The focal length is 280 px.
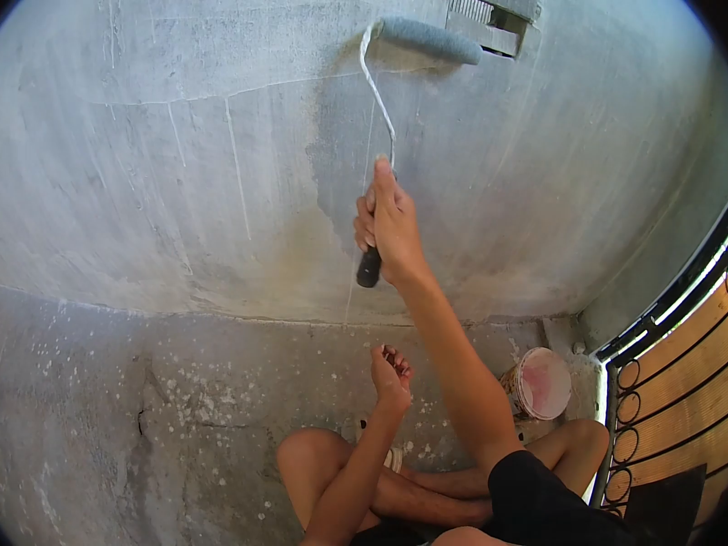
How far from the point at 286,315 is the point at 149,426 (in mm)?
486

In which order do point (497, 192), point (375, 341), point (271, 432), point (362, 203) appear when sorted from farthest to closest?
point (375, 341)
point (271, 432)
point (497, 192)
point (362, 203)

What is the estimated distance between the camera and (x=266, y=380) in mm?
599

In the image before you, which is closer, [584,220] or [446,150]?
[446,150]

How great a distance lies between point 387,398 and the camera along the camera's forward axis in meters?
0.40

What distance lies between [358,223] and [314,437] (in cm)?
33.2

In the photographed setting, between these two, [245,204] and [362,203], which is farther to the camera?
[245,204]

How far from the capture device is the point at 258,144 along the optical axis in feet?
1.09

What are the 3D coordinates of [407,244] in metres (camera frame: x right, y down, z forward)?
(0.045, -0.029, 0.287)

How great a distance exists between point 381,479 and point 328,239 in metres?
0.43

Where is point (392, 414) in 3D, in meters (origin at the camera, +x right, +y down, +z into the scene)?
(0.045, 0.219, 0.394)

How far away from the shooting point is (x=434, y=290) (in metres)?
0.30

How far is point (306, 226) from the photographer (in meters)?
0.45

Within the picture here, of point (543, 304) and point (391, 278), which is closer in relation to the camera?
point (391, 278)

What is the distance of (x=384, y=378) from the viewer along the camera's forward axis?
42.4 centimetres

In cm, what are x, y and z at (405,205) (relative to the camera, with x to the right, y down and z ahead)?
(4.5, -7.3, 29.6)

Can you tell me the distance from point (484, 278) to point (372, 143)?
393mm

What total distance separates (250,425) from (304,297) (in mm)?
332

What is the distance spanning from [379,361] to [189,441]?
503mm

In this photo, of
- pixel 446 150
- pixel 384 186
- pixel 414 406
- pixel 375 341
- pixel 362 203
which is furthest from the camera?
pixel 375 341

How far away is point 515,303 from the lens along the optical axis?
2.202 ft

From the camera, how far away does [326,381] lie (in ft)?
2.02

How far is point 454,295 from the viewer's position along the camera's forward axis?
0.61m
